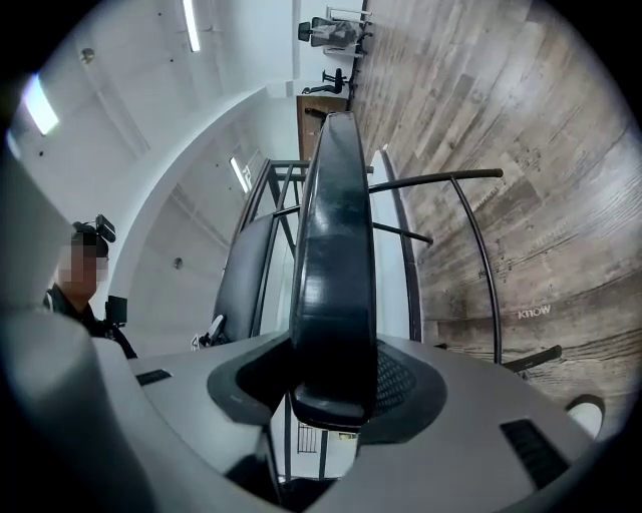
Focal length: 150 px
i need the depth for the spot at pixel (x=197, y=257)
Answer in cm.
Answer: Approximately 311.3 centimeters.
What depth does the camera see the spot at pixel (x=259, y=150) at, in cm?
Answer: 420.3 centimeters, roughly.
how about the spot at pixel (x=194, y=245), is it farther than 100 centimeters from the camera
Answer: yes
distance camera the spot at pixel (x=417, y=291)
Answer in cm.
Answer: 64.0 centimeters, roughly.
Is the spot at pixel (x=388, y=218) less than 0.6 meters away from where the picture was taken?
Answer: no
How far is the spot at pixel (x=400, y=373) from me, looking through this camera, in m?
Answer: 0.077 meters or so.
